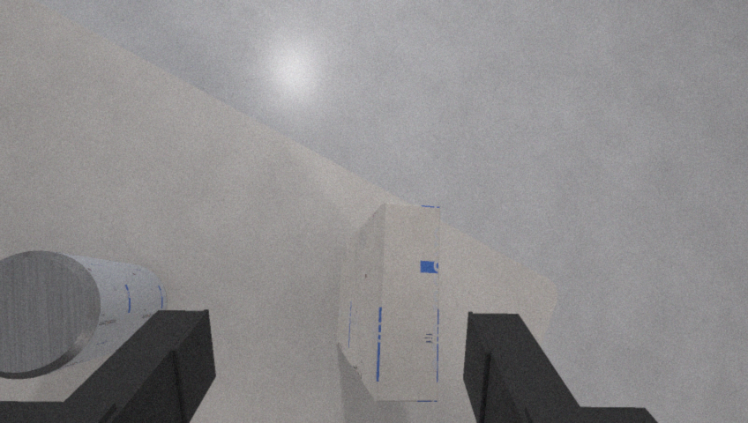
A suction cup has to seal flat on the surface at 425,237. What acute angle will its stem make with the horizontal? Approximately 90°.
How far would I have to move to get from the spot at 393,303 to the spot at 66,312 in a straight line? Approximately 17.5 centimetres.
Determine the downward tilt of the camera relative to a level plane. Approximately 75°.
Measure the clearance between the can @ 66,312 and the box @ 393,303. Approximately 14.0 centimetres.
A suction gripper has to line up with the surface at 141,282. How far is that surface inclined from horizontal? Approximately 90°.
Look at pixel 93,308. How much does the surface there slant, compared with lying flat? Approximately 45°.
